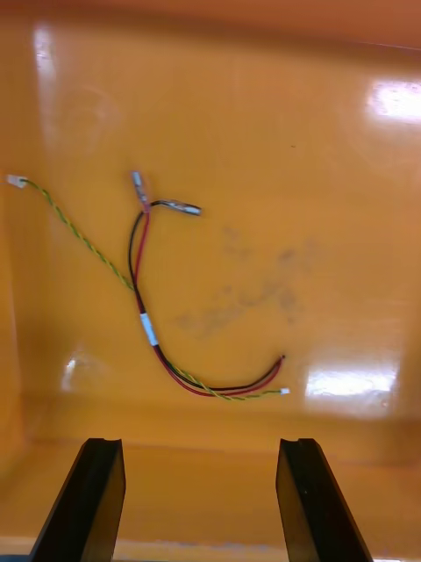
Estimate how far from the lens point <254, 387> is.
23.6 cm
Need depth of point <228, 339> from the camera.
22.1 cm
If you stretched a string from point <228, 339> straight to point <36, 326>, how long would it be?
12.1 cm
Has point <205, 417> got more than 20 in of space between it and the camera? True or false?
false
